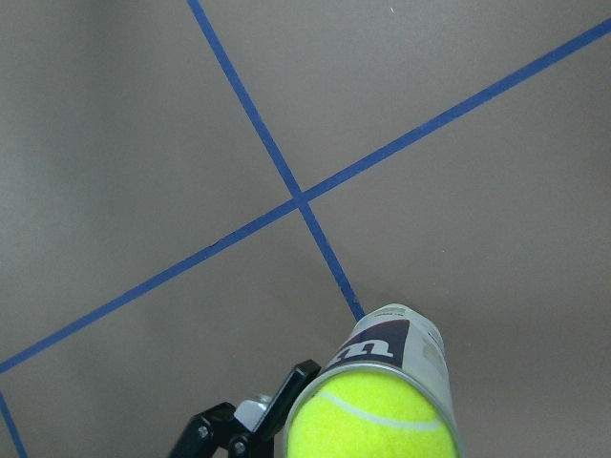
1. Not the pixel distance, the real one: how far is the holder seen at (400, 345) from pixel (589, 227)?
About 25.9 cm
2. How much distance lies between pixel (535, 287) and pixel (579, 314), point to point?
About 3.9 cm
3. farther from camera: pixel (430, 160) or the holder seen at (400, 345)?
Pixel (430, 160)
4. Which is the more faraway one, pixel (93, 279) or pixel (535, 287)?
Pixel (93, 279)
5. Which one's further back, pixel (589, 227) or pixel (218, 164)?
Pixel (218, 164)
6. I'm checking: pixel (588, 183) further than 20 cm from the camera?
Yep
